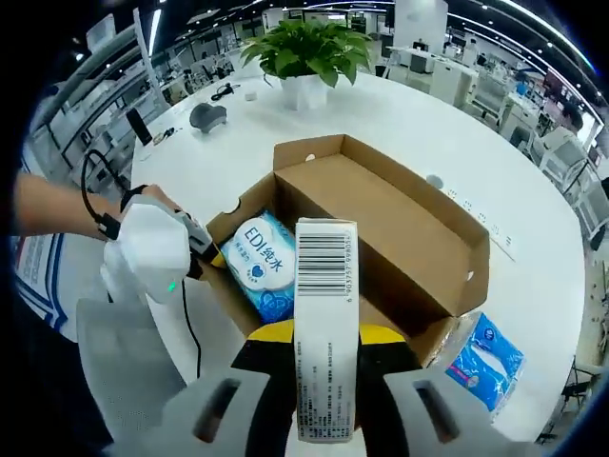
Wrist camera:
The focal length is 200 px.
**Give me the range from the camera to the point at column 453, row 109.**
57.6 centimetres

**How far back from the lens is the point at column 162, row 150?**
54.8 centimetres

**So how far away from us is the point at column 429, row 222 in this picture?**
26.0 centimetres

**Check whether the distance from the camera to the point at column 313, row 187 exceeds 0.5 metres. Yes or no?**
no

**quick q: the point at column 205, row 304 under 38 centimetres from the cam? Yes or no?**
yes

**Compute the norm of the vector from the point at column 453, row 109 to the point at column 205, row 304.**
100.6 centimetres

